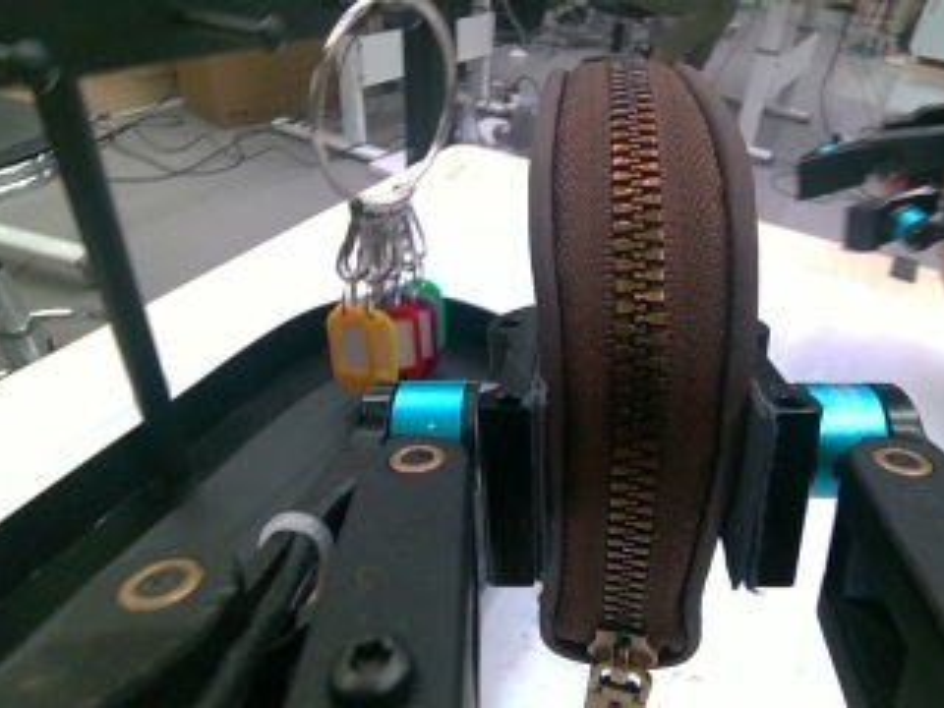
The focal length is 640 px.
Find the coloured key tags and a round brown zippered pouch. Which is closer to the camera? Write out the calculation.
Coloured key tags: pixel (382, 337), depth ≈ 29.8 cm
Round brown zippered pouch: pixel (641, 296), depth ≈ 8.0 cm
Depths: 8.0 < 29.8
Closer: round brown zippered pouch
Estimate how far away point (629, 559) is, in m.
0.090
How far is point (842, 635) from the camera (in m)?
0.076
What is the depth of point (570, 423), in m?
0.084
